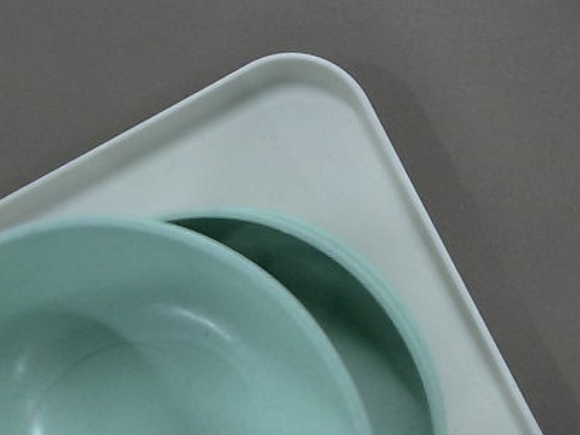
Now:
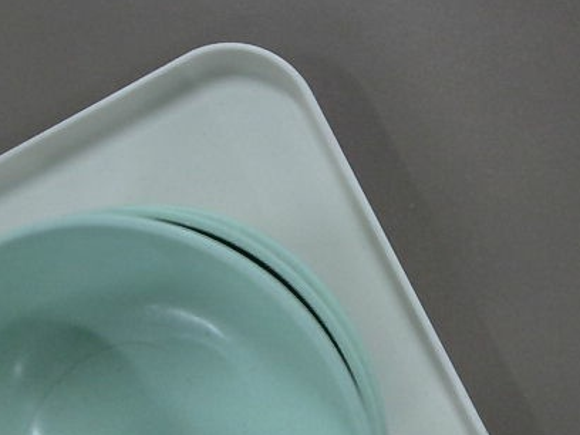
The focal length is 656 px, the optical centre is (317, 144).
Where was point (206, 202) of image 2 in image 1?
[268, 201]
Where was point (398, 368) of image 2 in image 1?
[449, 359]
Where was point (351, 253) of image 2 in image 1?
[405, 250]
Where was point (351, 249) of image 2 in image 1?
[405, 246]
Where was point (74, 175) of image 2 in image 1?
[145, 176]
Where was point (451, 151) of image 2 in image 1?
[499, 154]
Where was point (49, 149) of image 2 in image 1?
[122, 152]
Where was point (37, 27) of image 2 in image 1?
[110, 39]
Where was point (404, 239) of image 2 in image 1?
[454, 237]
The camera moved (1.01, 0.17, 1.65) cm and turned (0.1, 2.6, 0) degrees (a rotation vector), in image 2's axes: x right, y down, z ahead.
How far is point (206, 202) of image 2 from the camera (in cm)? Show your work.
In image 1: (268, 201)
Lens distortion: small
With the camera's turn undone = (268, 201) rotated by (-0.1, -2.6, 0) degrees = (238, 202)
Disparity in x = 238 - 206 = 32 px
Pixels from centre = 238 - 317 = -79 px
Depth = (focal length * move right - pixels from centre * move ahead) / disparity = (656 * 1.01 - (-79) * 1.65) / 32 = (662.56 - (-130.35)) / 32 = 792.91 / 32 = 24.8 cm
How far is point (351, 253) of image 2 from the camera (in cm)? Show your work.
In image 1: (405, 250)
Lens distortion: small
With the camera's turn undone = (405, 250) rotated by (-0.1, -2.6, 0) degrees = (375, 251)
Disparity in x = 375 - 351 = 24 px
Pixels from centre = 375 - 317 = 58 px
Depth = (focal length * move right - pixels from centre * move ahead) / disparity = (656 * 1.01 - 58 * 1.65) / 24 = (662.56 - 95.7) / 24 = 566.86 / 24 = 23.6 cm
